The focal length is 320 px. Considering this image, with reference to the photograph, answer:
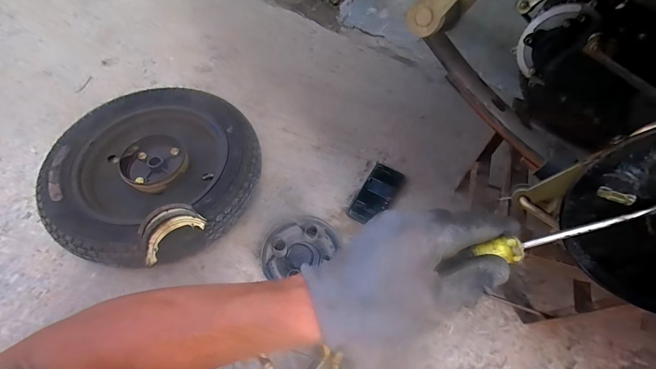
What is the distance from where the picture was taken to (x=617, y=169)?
0.687ft

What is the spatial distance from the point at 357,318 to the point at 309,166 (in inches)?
23.34

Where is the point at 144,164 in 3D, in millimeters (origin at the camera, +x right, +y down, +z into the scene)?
(-417, -46, 719)

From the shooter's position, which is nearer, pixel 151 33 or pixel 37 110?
pixel 37 110

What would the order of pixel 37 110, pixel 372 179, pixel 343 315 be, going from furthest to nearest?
pixel 37 110 > pixel 372 179 > pixel 343 315

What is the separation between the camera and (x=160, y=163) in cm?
71.6

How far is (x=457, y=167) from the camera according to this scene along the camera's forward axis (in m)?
0.785

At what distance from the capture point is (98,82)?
35.74 inches

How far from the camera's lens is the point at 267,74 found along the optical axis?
100.0cm

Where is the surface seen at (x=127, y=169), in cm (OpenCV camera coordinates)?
(-44.6, -3.4, 70.6)

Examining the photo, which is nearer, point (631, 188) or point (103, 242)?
point (631, 188)

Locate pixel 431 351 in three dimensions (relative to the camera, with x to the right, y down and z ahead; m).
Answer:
(0.186, 0.300, 0.568)

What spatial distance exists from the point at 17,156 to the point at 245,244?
60.9 cm

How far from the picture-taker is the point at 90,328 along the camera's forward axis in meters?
0.233

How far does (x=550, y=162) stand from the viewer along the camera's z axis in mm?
294

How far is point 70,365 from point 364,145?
694mm

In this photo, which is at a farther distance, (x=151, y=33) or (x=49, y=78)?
(x=151, y=33)

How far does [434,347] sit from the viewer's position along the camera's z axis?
57.3 cm

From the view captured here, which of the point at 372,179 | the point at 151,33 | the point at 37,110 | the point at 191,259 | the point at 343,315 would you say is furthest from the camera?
the point at 151,33

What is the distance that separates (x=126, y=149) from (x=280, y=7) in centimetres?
75.9

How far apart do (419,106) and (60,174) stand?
863 mm

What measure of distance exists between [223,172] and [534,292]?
677 millimetres

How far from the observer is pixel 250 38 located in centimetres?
105.0
